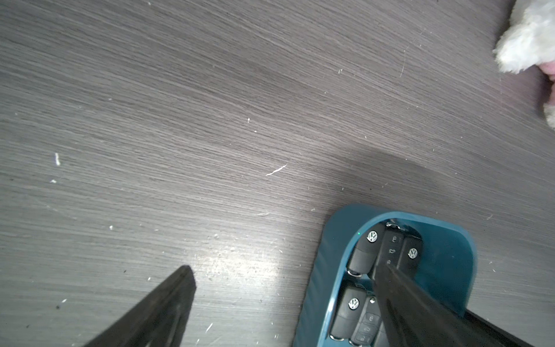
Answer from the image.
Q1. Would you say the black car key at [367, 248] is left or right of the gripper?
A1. The answer is right.

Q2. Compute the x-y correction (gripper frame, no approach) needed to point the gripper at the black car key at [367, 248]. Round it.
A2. It's 10 cm to the right and 9 cm down in the gripper's frame.

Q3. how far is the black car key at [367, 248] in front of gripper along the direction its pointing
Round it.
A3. Estimated 9 cm.

